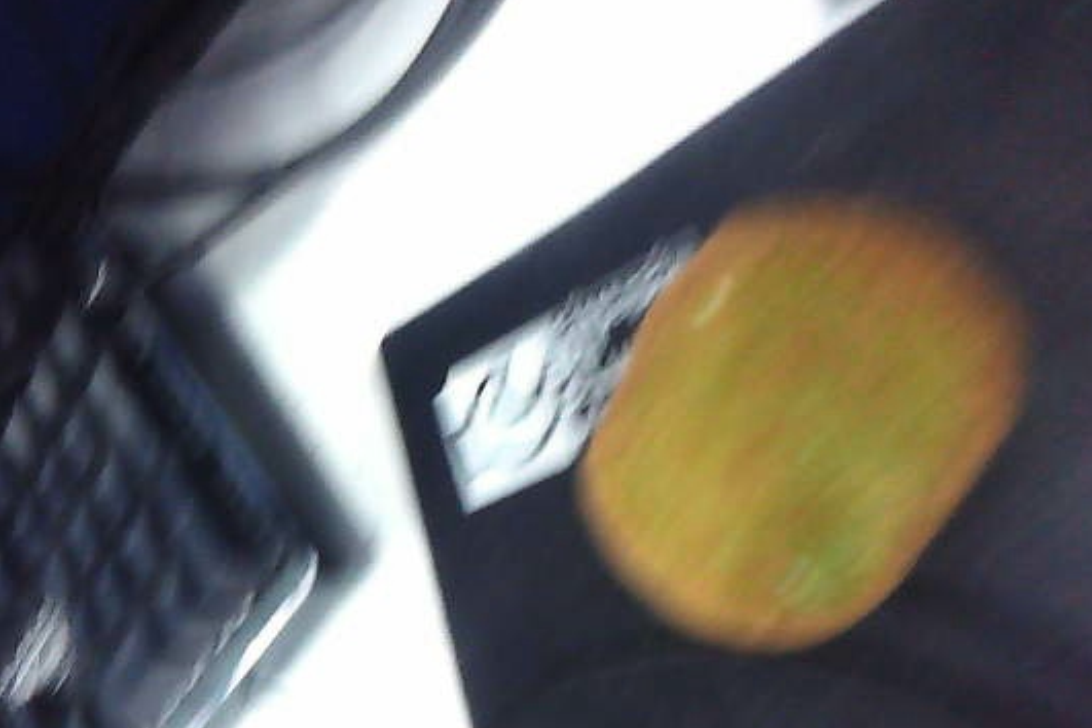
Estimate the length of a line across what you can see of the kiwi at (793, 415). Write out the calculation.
Actual size ≈ 5.3 cm
Endpoints: (650, 309), (943, 526)
Size in pixels = √((943 - 650)² + (526 - 309)²) = 365 px
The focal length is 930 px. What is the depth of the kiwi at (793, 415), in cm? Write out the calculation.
Depth = focal length × actual size / size in pixels = 930 × 5.3 / 365 = 13.5 cm
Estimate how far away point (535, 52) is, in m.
0.223
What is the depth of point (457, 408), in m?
0.231
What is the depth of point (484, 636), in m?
0.223
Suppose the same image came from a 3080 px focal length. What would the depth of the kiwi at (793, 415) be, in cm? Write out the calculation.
Depth = focal length × actual size / size in pixels = 3080 × 5.3 / 365 = 44.7 cm
